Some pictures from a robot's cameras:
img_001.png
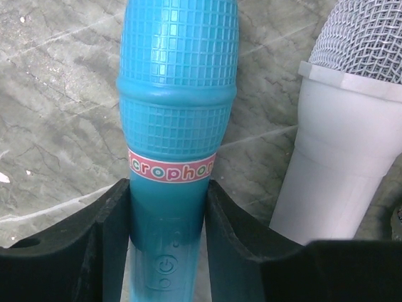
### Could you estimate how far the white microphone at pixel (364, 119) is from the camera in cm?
roughly 10.6 cm

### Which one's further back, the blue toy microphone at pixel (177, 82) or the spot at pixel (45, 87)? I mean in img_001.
the spot at pixel (45, 87)

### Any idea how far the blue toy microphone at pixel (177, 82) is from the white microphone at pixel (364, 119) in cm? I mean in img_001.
roughly 6.3 cm

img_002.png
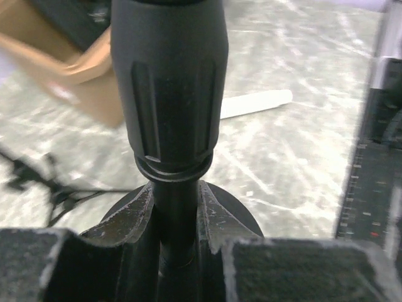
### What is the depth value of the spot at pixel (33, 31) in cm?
roughly 48.1 cm

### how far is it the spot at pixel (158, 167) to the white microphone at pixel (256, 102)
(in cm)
roughly 43.3 cm

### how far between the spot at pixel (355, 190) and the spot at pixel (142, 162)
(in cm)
roughly 43.6 cm

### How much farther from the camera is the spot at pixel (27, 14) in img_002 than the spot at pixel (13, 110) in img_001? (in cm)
31.0 cm

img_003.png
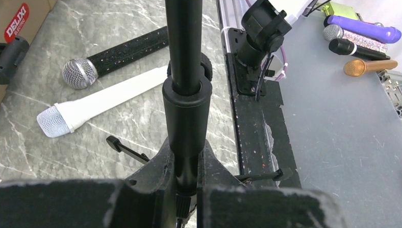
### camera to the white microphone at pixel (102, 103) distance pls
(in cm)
roughly 35.9 cm

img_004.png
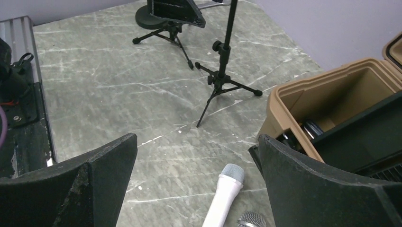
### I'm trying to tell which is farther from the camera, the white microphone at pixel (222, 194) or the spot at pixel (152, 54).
the spot at pixel (152, 54)

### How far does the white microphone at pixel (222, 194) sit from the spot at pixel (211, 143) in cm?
roughly 11.8 cm

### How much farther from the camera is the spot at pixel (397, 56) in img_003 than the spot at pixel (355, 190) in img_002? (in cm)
72.1 cm

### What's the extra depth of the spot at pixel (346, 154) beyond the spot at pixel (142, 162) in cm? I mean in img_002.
roughly 37.3 cm

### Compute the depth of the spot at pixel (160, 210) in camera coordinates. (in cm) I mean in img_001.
roughly 12.0 cm

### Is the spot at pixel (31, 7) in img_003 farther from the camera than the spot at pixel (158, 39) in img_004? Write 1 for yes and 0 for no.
0

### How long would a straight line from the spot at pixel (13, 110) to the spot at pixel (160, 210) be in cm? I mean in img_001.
roughly 9.3 cm

